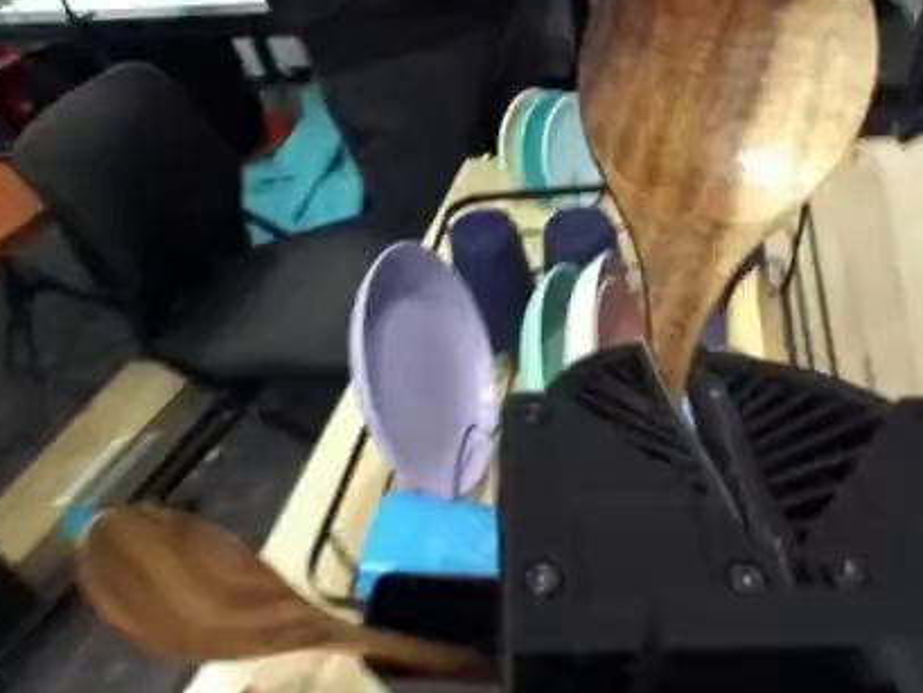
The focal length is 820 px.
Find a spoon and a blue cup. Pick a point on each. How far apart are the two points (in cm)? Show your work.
Spoon: pixel (727, 55), depth ≈ 19.6 cm
Blue cup: pixel (486, 253), depth ≈ 63.3 cm
Difference across the image ≈ 6.1 cm
Depth difference = 63.3 - 19.6 = 43.7 cm
Total distance = sqrt(difference across the image^2 + depth difference^2) = sqrt(6.1^2 + 43.7^2) = 44.1 cm
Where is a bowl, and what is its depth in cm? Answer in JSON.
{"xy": [423, 357], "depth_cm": 58.6}
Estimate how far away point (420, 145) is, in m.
1.156
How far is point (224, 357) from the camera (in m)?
1.495
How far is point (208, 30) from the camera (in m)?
1.766
